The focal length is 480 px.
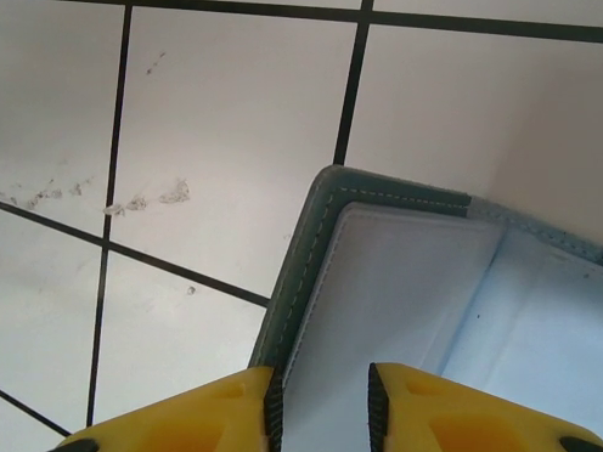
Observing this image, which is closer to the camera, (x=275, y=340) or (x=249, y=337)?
(x=275, y=340)

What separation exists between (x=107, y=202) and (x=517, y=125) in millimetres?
161

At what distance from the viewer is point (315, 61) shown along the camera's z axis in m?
0.155

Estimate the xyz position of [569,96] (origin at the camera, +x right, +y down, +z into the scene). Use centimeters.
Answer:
(7.1, -3.4, 12.3)

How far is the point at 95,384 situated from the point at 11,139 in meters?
0.122

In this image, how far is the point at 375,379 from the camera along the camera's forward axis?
0.084m

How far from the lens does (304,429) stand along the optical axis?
4.11 inches

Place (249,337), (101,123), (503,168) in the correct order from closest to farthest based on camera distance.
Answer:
(503,168)
(249,337)
(101,123)

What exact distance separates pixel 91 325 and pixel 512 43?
201 millimetres

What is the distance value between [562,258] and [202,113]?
12.9 centimetres

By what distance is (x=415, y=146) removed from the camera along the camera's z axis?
5.64 inches

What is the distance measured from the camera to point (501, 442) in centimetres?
6.6

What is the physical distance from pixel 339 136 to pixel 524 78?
0.056m

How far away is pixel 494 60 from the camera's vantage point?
0.130m

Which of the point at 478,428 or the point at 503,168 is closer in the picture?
the point at 478,428

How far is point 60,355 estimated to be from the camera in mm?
232

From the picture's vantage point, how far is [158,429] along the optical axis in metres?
0.070

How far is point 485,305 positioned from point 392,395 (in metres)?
0.076

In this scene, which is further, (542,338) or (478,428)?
(542,338)

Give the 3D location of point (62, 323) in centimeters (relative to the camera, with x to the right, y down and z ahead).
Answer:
(-11.2, 4.6, 22.8)

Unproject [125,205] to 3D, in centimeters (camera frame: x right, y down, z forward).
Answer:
(-7.3, -0.8, 20.1)

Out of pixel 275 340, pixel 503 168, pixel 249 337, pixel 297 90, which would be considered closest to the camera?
pixel 275 340

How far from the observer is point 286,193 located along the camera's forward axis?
16.5 cm
